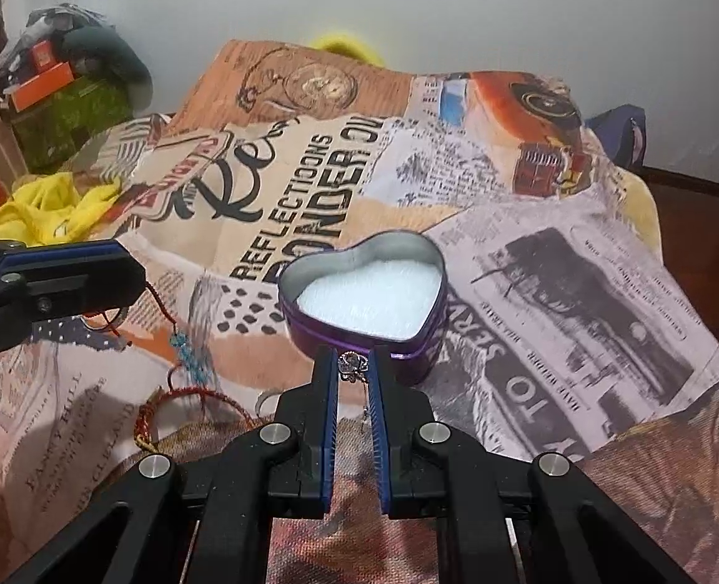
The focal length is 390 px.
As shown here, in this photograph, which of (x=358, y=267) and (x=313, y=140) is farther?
(x=313, y=140)

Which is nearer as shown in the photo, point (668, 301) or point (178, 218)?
point (668, 301)

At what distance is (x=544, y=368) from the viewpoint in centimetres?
19.4

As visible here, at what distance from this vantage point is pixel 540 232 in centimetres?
28.7

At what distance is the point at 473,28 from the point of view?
3.663 feet

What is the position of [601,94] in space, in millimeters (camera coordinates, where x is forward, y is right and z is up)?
(1181, 990, 771)

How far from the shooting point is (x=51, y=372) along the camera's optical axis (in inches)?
7.31

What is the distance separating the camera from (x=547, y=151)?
0.433 meters

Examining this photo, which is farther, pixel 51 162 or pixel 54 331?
pixel 51 162

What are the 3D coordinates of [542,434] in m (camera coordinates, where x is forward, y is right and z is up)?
(0.165, 0.090, -0.071)

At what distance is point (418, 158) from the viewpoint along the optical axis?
37.3cm

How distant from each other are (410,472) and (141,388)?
0.169 meters

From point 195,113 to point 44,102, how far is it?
3.684 feet

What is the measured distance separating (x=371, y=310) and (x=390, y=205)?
14.7 cm

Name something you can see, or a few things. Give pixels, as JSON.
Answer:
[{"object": "small silver earring", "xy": [352, 364]}]

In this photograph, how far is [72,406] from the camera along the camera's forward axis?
171 millimetres

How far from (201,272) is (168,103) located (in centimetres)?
165.6

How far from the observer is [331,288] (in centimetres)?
23.5
